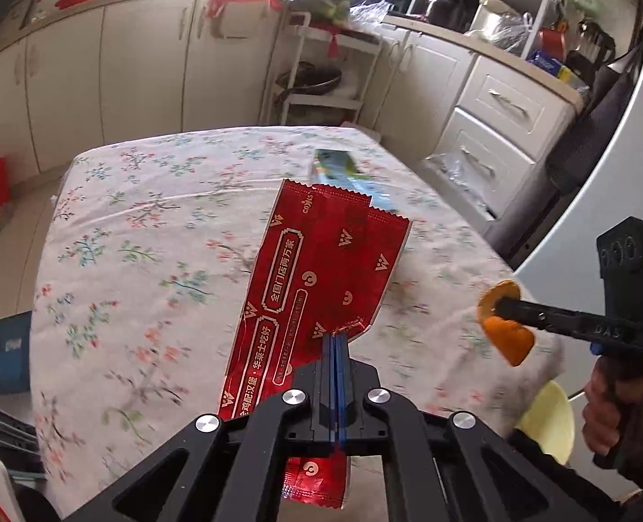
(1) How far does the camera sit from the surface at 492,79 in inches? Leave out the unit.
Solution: 23.1
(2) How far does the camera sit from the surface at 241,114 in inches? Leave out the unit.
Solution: 43.3
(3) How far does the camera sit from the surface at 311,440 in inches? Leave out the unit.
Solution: 2.5
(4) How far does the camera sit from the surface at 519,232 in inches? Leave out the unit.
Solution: 31.9
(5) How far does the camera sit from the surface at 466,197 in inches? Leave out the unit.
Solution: 30.3
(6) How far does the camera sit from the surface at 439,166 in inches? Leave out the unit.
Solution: 32.7
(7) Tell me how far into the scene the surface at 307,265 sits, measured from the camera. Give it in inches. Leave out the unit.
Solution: 4.9
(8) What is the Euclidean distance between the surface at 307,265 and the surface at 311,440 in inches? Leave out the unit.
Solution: 3.0
